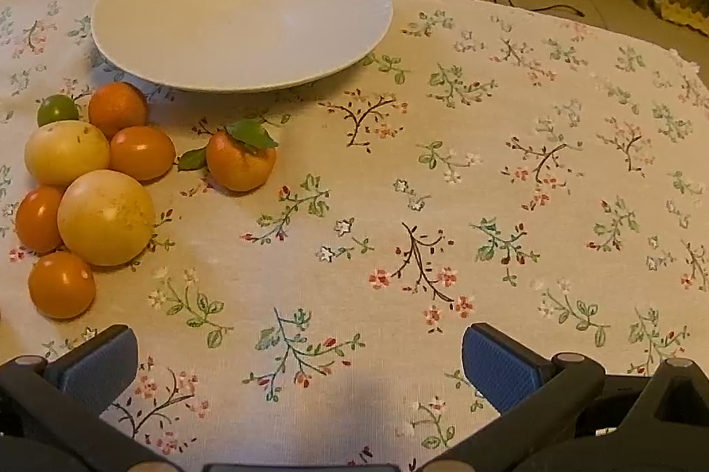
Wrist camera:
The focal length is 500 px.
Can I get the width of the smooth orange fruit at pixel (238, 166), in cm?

The smooth orange fruit at pixel (238, 166): about 2.6 cm.

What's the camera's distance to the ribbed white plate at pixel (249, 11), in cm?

I'd say 37.2 cm.

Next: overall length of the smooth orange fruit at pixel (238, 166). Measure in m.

My estimate is 0.037 m.

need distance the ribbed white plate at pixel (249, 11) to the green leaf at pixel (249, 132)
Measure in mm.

About 161 mm apart.

